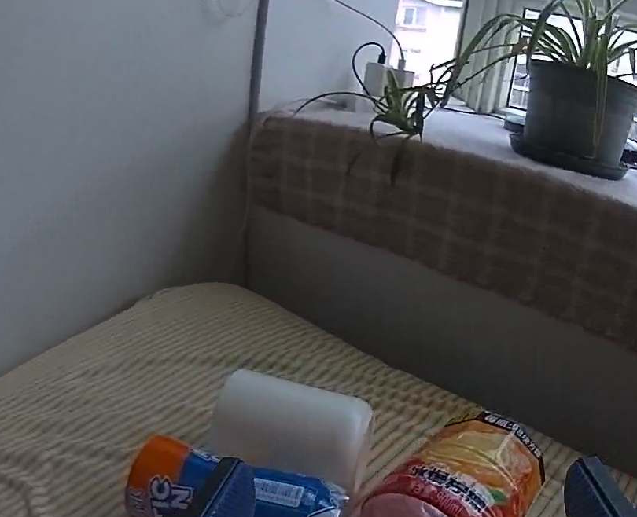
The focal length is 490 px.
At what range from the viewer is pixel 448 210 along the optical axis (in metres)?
0.511

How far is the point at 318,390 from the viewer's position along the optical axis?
0.310m

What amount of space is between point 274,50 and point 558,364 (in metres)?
0.549

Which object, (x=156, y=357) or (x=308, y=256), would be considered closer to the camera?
(x=156, y=357)

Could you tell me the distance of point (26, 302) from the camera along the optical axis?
49.4cm

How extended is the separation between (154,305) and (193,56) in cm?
30.9

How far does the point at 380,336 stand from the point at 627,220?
333 mm

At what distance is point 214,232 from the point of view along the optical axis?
0.690 metres

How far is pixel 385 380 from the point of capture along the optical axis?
1.436 ft

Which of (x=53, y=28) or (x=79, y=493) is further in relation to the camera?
(x=53, y=28)

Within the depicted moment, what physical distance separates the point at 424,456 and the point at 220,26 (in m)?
0.563

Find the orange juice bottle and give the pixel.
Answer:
(466,503)

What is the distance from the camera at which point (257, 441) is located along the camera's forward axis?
0.968ft

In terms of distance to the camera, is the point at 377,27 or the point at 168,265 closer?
the point at 168,265

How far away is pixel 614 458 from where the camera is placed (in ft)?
1.383

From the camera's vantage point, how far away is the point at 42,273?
0.504 meters

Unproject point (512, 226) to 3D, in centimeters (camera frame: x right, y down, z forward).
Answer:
(19.5, -3.6, 46.6)

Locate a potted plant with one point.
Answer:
[576, 118]

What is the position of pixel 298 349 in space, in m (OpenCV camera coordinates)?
(-0.021, 0.090, 0.480)
